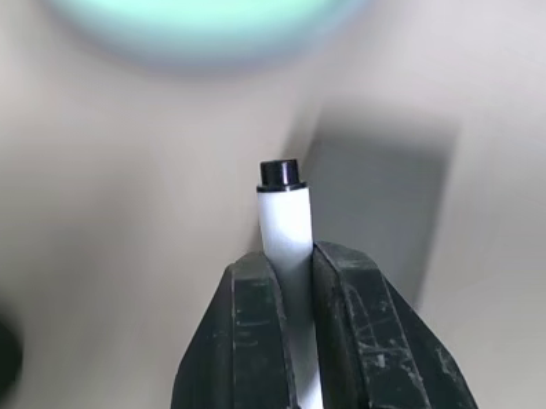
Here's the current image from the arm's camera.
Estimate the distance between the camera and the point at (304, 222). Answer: Around 0.096 m.
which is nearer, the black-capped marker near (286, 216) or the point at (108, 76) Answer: Pretty sure it's the black-capped marker near (286, 216).
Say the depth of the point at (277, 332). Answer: Depth: 0.068 m.
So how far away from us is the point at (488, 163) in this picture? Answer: It's about 0.268 m away.
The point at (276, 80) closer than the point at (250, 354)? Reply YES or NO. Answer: NO
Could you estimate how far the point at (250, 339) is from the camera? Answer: Approximately 0.067 m.
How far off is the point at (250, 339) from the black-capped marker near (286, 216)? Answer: Around 0.031 m, point to point.
